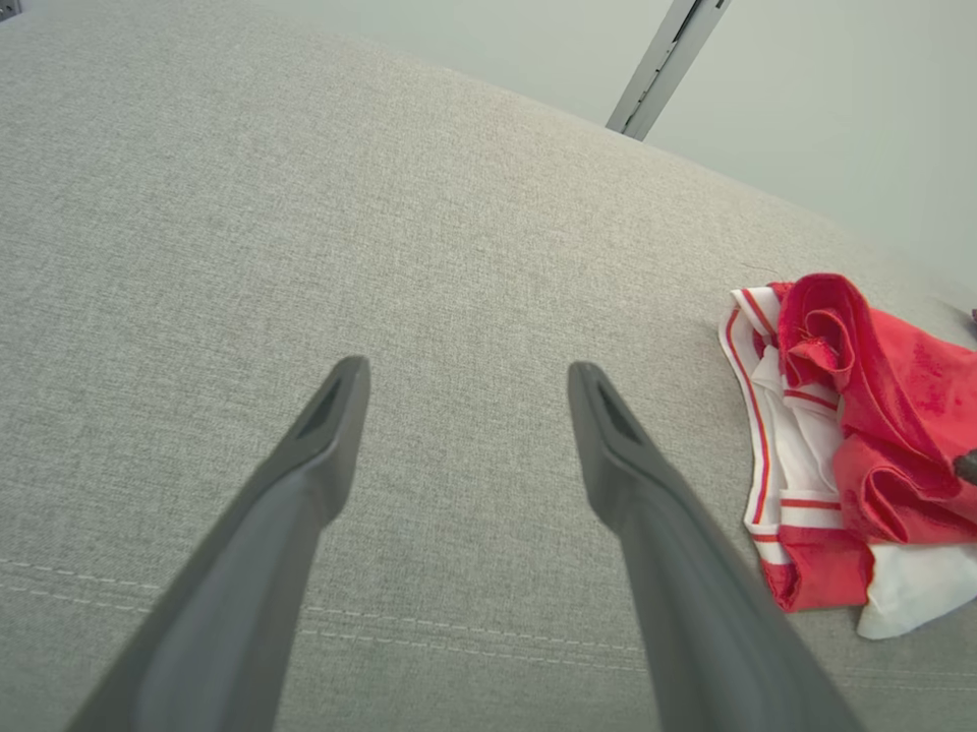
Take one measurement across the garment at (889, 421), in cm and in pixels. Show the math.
Actual size ≈ 16.2 cm
Edges: (863, 296), (931, 620)
Apparent size = √((931 - 863)² + (620 - 296)²) = 331 px
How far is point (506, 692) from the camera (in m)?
0.18
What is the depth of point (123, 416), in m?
0.18
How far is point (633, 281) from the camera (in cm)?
30.5
